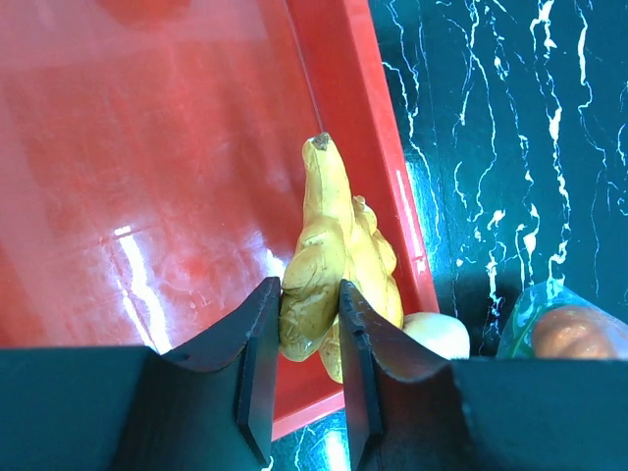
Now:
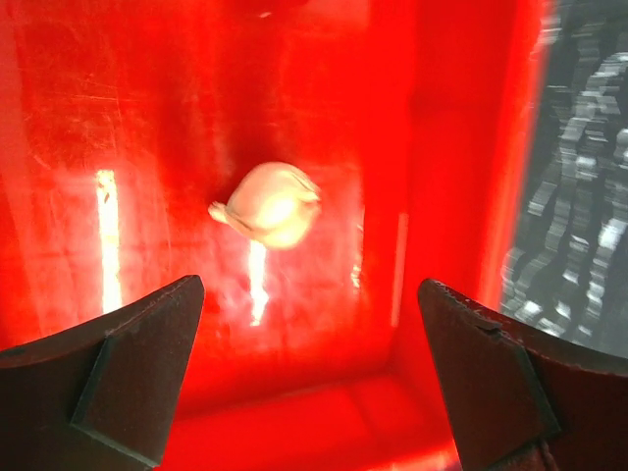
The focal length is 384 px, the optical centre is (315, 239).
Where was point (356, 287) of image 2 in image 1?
hidden
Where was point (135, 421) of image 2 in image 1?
on the gripper
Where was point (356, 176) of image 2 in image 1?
[270, 129]
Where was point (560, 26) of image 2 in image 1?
out of view
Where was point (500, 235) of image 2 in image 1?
[387, 129]
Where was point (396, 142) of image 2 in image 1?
[296, 90]
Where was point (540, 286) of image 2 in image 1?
[496, 189]
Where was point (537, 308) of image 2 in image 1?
[502, 212]
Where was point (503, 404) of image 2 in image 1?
on the gripper
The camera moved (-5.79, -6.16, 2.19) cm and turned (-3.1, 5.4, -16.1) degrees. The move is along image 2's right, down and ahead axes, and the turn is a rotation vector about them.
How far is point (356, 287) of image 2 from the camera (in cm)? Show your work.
Same point in image 1: hidden, so can't triangulate
Depth by eye ≈ 26.7 cm
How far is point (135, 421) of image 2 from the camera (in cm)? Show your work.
Same point in image 1: it moves with the camera, so can't triangulate
Depth by eye ≈ 9.5 cm
